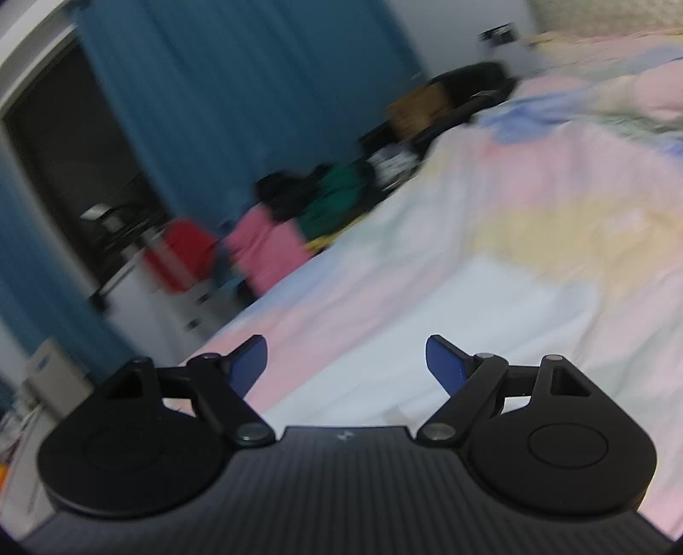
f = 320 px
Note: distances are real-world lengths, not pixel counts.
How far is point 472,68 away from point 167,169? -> 1614 millimeters
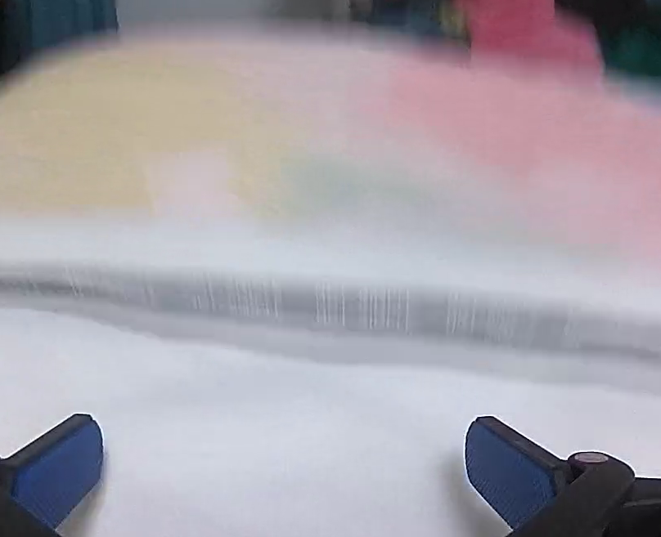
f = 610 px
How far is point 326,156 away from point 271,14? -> 1416 millimeters
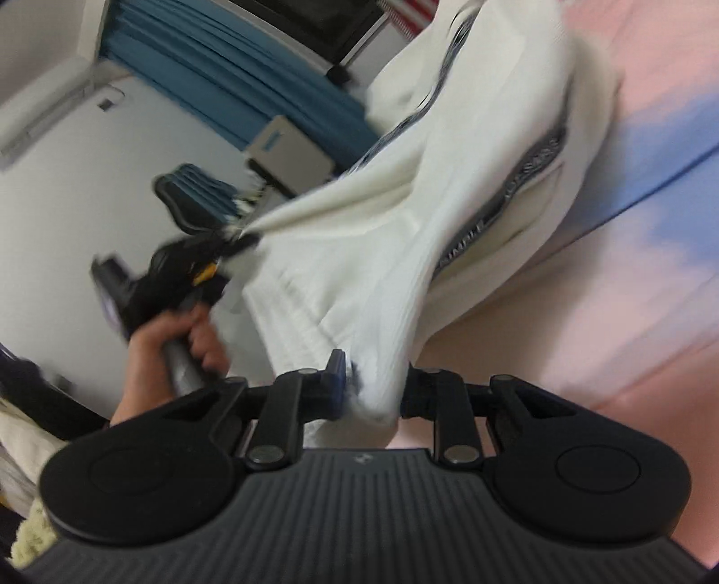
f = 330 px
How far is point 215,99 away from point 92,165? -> 876 millimeters
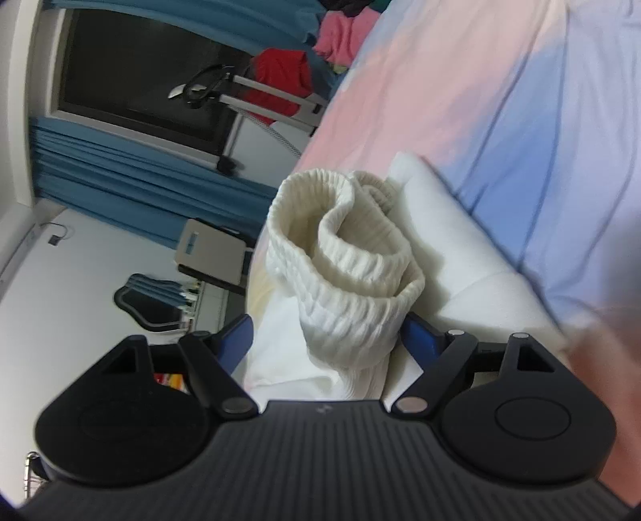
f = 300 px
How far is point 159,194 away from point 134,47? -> 1092 millimeters
